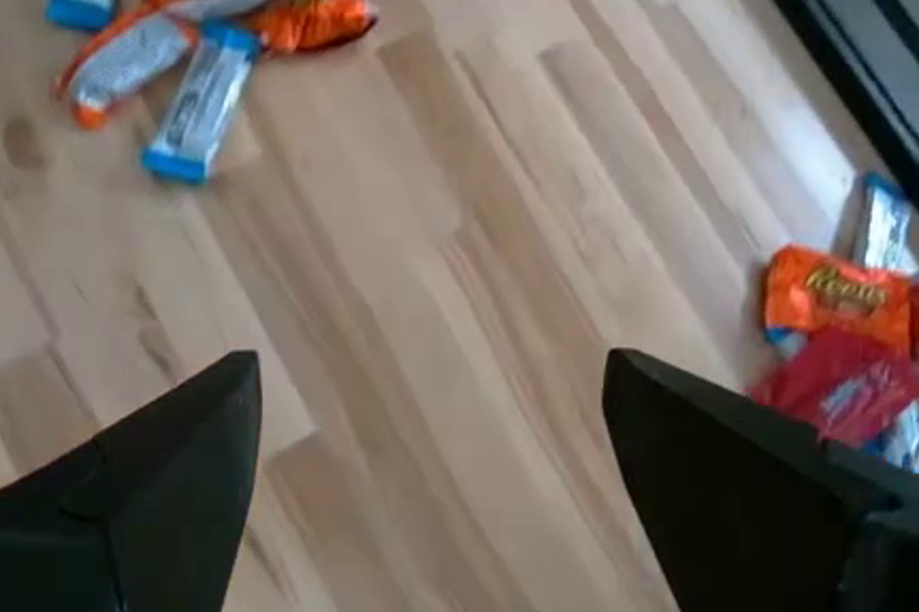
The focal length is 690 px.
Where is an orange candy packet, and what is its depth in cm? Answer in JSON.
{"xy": [826, 293], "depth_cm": 40.5}
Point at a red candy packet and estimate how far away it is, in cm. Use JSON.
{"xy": [849, 384], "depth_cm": 39.1}
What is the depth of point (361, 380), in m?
0.36
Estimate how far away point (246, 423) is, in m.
0.09
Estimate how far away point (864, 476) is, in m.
0.07
